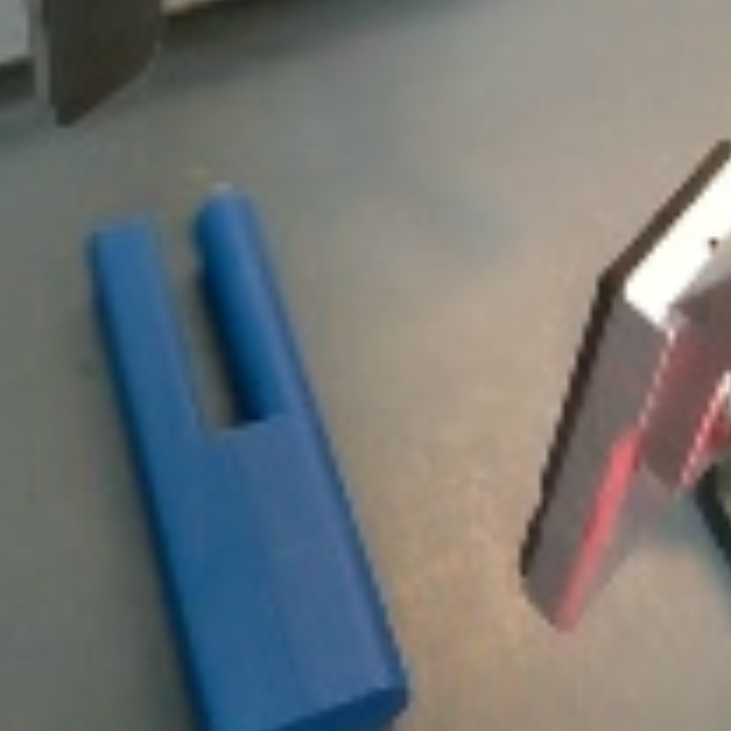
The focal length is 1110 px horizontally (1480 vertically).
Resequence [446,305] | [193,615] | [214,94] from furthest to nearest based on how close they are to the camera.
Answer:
[214,94] > [446,305] > [193,615]

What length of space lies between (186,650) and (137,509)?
3.5 centimetres

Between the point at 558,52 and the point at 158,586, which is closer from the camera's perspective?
the point at 158,586

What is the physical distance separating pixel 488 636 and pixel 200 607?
0.060 m

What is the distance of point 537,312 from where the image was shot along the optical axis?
0.268 m

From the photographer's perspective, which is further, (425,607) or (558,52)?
(558,52)

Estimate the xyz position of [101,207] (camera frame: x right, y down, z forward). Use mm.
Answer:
(-65, -29, 270)

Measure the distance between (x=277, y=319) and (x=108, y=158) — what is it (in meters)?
0.068

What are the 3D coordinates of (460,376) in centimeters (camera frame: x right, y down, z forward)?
(2.1, 0.2, 25.6)

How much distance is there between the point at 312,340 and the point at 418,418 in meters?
0.028

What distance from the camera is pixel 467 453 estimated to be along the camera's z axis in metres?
0.245

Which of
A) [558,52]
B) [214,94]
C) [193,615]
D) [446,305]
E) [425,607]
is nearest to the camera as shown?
[193,615]

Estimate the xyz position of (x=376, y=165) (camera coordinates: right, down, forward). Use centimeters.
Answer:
(0.2, -3.8, 28.6)

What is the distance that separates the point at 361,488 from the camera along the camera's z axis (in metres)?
0.238

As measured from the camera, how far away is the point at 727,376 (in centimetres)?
10.8

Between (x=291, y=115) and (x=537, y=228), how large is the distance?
67 millimetres

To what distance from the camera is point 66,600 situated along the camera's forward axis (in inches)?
8.50

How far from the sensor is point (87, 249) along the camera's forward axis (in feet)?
0.804

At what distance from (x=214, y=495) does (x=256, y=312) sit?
3.8 centimetres

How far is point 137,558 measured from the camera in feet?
0.731

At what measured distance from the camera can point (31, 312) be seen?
25.1 cm

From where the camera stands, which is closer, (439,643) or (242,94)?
(439,643)

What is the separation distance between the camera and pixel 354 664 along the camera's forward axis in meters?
0.201
